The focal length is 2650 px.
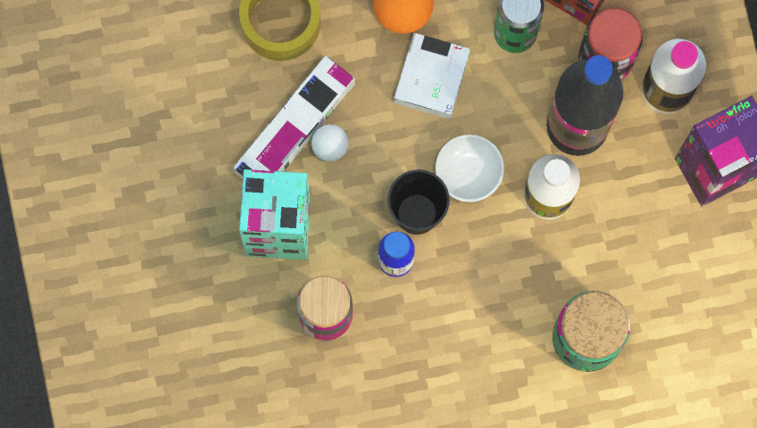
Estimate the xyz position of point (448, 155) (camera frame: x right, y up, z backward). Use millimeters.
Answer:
(85, 71, -3199)

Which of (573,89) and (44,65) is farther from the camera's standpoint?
(44,65)

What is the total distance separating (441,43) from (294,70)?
0.602 feet

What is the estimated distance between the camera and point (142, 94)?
3.22m

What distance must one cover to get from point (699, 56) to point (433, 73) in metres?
0.33

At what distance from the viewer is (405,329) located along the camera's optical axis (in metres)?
3.17

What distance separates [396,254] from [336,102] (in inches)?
9.09

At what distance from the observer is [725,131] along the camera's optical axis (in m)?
3.02

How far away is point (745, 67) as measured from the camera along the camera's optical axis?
10.599 feet

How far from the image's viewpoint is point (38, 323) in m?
3.17

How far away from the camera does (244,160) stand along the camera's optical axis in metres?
3.17

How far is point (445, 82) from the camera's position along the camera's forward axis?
10.484 feet

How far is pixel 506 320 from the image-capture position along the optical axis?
10.415 ft

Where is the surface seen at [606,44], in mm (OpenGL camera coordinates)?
(268, 200, -3108)

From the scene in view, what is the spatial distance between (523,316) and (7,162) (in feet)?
2.13

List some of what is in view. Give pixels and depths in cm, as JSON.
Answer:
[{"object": "box", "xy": [275, 214], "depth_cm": 300.8}]
